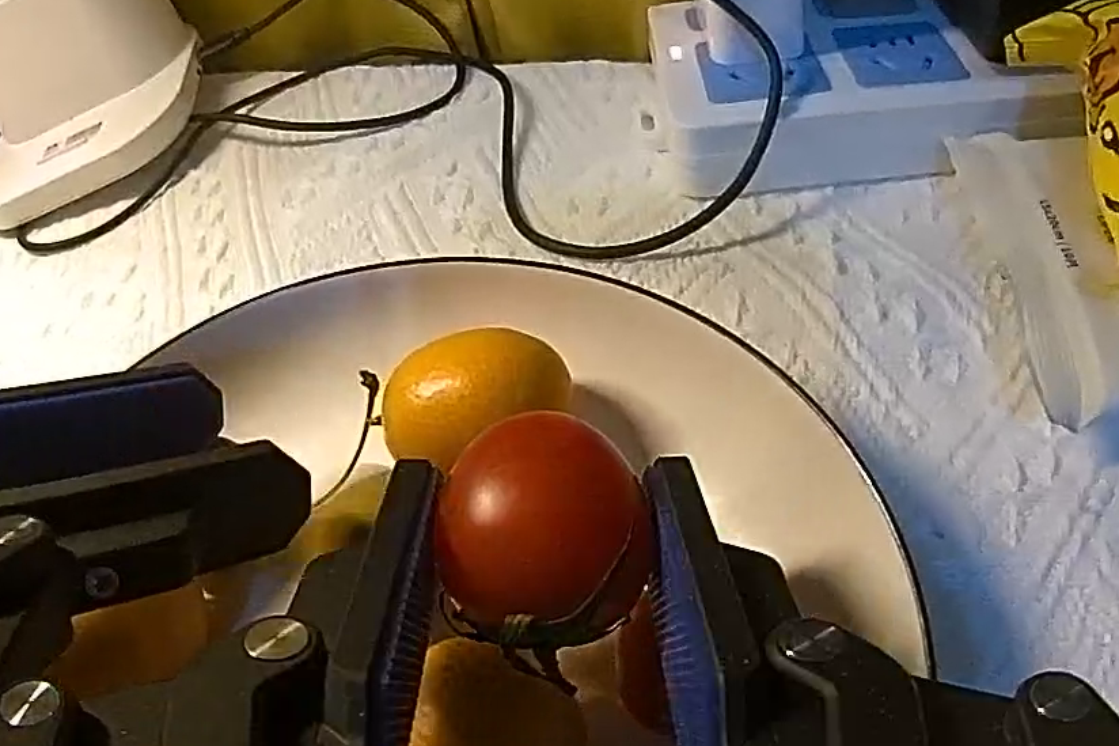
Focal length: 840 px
measured distance the large red tomato at (539, 504) to the power strip at (879, 94) (inches): 6
breadth of the large red tomato at (539, 504) (inches): 1
farther target (the large red tomato at (539, 504), the power strip): power strip
